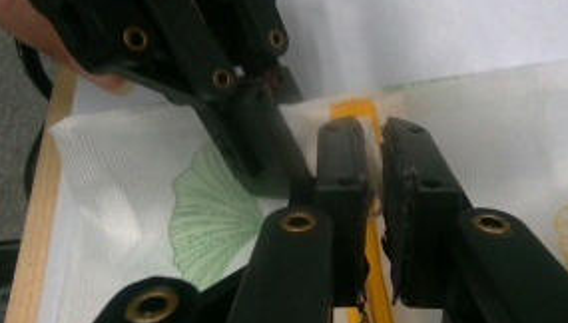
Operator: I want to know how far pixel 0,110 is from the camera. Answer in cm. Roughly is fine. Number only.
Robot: 94
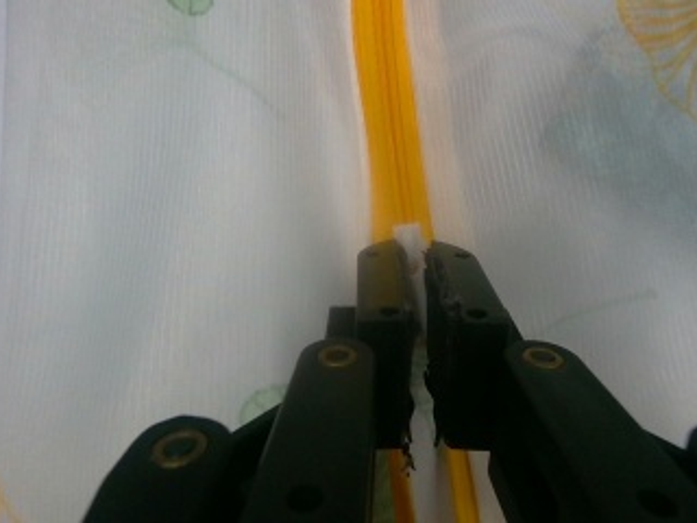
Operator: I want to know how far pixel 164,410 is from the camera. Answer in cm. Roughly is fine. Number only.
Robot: 11
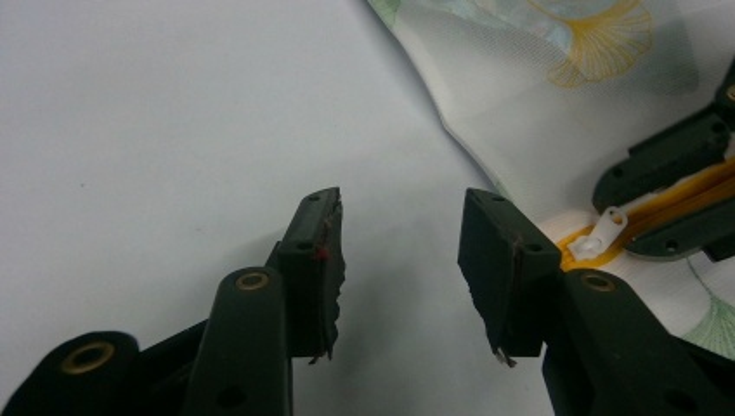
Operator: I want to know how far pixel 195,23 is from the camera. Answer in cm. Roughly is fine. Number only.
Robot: 18
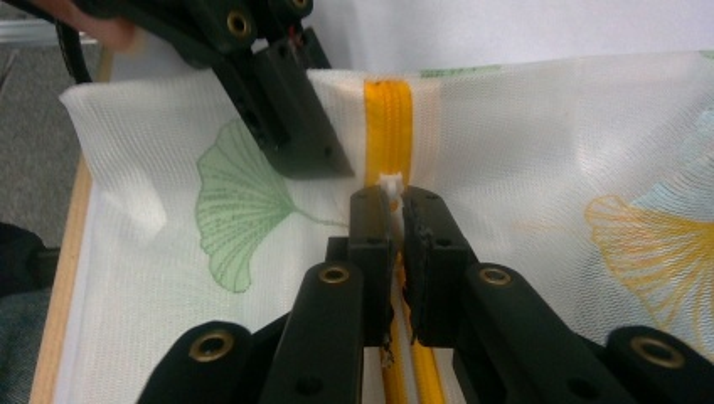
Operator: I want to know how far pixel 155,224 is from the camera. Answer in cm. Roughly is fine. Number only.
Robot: 12
